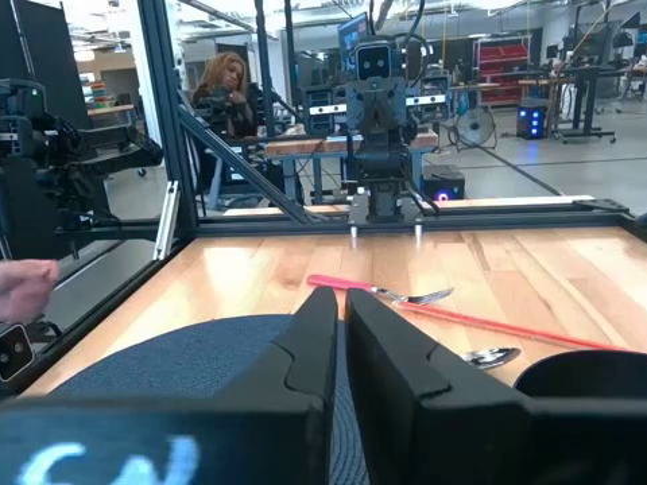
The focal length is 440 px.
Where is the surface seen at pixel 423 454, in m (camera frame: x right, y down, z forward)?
(0.014, 0.029, 0.060)

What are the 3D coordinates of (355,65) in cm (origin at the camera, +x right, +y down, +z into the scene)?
(4.1, -23.6, 58.3)

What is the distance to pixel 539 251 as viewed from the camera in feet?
2.269

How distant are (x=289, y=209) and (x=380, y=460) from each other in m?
0.793

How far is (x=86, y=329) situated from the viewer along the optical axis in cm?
52.7

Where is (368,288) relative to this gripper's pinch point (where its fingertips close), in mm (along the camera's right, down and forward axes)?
(56, 45, 489)

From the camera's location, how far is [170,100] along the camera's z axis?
771 mm

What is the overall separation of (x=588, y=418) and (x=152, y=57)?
84.8 cm

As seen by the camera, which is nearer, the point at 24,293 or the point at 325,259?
the point at 24,293

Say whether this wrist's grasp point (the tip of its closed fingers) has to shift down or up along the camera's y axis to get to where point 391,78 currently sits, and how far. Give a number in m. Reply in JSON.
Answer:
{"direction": "up", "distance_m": 0.230}

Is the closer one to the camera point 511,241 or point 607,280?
point 607,280

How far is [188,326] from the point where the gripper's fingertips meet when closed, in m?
0.447

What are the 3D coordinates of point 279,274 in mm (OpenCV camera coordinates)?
(-68, 49, 670)

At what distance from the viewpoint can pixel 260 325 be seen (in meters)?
0.511

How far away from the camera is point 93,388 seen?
0.409 m

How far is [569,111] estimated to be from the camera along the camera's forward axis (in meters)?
4.800

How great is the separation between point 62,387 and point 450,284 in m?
0.474

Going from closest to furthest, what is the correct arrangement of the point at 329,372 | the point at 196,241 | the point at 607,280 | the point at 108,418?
1. the point at 108,418
2. the point at 329,372
3. the point at 607,280
4. the point at 196,241

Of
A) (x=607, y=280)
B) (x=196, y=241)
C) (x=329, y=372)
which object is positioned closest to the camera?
(x=329, y=372)

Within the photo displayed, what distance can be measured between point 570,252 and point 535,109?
468.5cm

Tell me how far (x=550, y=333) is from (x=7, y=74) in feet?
10.223

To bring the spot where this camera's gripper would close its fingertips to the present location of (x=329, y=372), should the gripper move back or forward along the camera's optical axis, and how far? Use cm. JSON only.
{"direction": "back", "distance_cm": 4.0}

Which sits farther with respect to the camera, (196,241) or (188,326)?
(196,241)

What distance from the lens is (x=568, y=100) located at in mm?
4770

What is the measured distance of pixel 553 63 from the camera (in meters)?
4.644

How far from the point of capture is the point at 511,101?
4756 mm

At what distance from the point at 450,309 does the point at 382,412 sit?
0.483 metres
